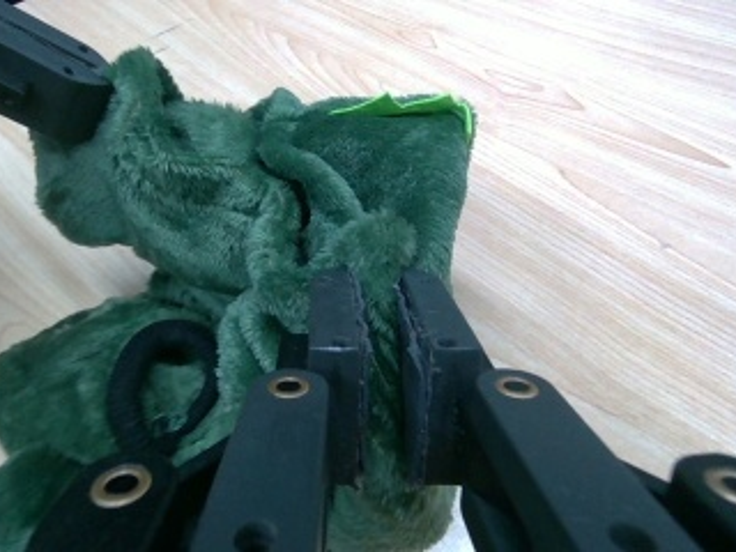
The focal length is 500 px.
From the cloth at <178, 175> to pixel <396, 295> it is 7.9 centimeters.
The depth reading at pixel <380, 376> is 9.1 centimeters.
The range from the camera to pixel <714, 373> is 18.4 centimeters.
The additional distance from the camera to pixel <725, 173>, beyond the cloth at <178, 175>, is 10.4 centimeters.
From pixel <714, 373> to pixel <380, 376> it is 15.2 centimeters.
